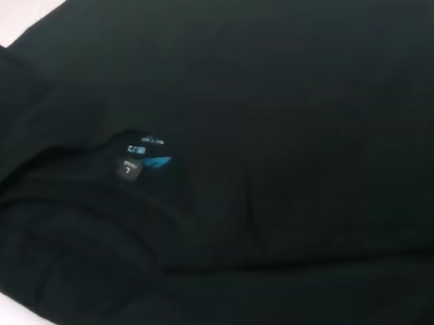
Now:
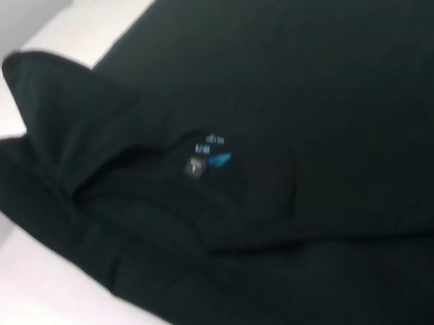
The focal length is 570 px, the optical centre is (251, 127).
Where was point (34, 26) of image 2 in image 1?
out of view
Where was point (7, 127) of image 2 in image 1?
out of view
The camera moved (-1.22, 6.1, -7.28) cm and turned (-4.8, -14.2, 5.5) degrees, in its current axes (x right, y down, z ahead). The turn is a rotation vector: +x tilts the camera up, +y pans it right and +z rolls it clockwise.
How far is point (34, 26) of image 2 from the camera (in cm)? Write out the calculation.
Match in image 1: out of view, so can't triangulate
Depth by eye ≈ 95.3 cm
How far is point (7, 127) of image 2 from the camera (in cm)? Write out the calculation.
Match in image 1: out of view, so can't triangulate
Depth by eye ≈ 64.1 cm
